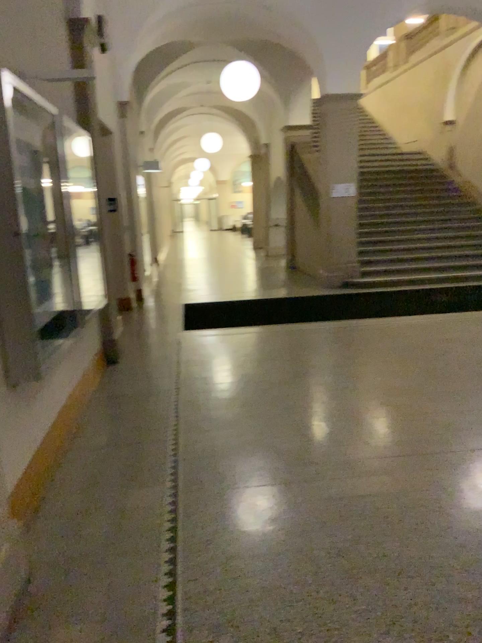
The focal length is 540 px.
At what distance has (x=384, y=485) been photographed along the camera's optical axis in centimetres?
293

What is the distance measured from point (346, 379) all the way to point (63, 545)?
112 inches

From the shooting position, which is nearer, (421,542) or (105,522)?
(421,542)

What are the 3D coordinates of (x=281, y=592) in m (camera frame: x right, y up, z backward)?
(0.17, -1.12, -2.15)

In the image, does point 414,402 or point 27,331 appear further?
point 414,402

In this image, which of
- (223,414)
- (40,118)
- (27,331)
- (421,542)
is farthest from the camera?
(223,414)

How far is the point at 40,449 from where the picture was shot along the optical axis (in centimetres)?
282

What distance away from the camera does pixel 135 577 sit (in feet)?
7.46

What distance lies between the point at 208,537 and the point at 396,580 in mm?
858

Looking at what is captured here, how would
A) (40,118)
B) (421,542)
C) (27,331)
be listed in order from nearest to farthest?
(421,542) → (27,331) → (40,118)

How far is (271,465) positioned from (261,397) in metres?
1.15

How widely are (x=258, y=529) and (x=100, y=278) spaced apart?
282cm

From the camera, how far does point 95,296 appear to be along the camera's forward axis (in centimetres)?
414

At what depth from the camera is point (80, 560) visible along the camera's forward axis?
2398 millimetres

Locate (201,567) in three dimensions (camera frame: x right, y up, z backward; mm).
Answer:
(-170, -1098, -2322)

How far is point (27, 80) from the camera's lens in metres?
2.68

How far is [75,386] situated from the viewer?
3906 mm

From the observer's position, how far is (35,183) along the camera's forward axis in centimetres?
275

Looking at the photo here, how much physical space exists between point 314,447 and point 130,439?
1.23 m

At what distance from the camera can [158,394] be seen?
4.47 m

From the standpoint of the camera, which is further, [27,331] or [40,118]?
[40,118]

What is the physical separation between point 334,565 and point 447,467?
114cm

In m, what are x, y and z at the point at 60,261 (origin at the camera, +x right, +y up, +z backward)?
(-1.10, 0.33, -3.28)
